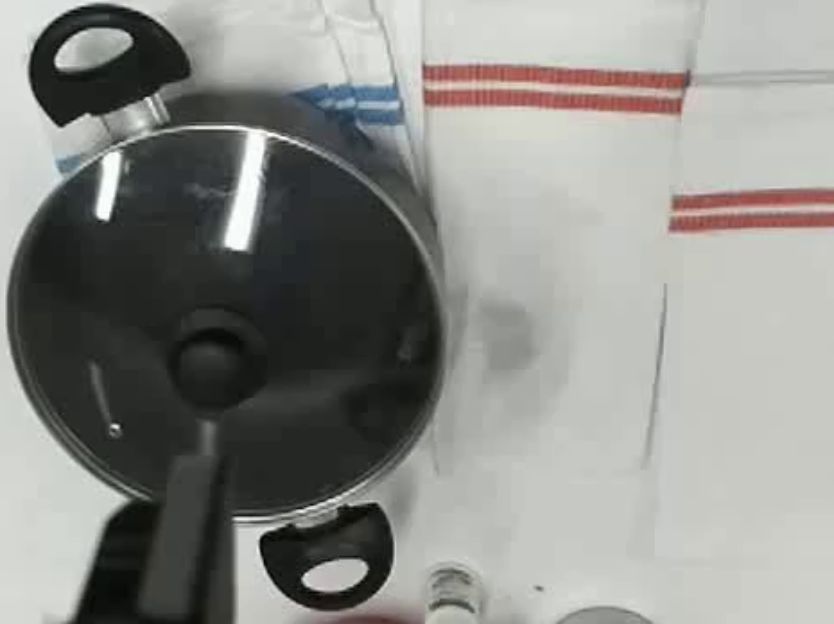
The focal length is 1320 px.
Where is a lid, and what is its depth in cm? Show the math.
Location: (223, 268)
Endpoints: (13, 269), (440, 365)
Span in the image = √((440 - 13)² + (365 - 269)²) = 438 px
Physical span ≈ 24.4 cm
Distance from the camera = focal length × physical span / span in the image = 1320 × 24.4 / 438 = 73.5 cm
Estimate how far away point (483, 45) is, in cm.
75.2
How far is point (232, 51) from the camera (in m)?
0.76
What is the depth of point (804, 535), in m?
0.89
